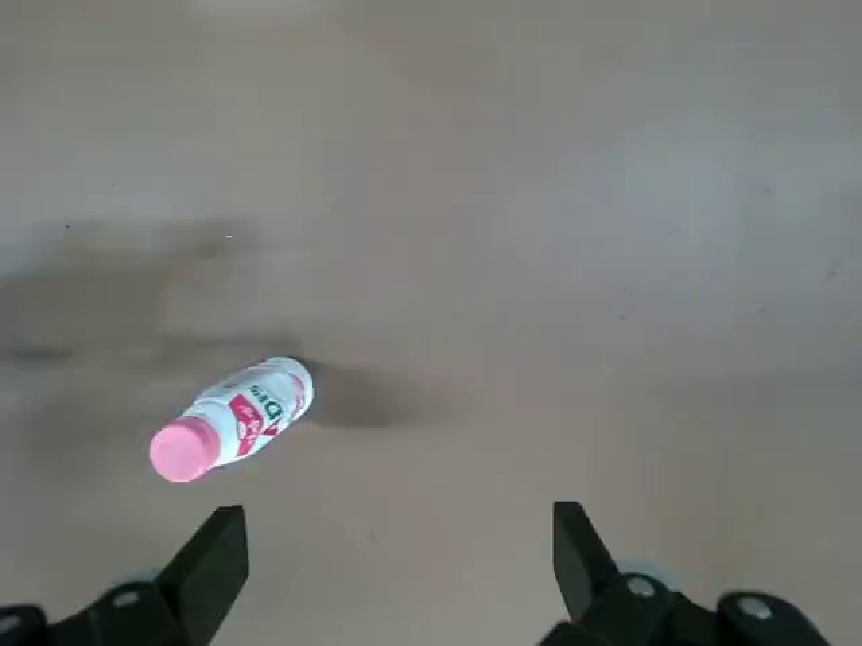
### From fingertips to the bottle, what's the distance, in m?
0.262

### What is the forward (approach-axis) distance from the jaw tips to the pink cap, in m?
0.176

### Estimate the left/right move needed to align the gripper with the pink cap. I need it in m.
left: 0.154

